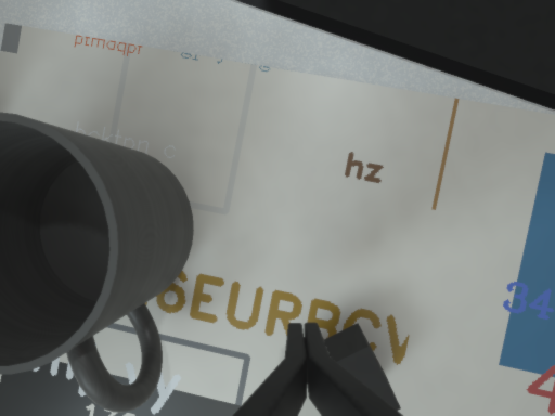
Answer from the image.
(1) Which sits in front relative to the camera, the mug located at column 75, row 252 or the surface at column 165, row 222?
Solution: surface at column 165, row 222
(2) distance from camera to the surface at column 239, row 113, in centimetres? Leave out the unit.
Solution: 19.6
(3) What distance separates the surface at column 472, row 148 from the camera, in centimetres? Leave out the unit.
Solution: 18.6
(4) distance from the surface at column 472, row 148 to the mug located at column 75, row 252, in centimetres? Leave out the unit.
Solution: 22.5
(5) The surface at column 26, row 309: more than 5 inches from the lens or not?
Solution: Yes
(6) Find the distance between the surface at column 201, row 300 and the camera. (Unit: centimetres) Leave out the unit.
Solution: 19.9
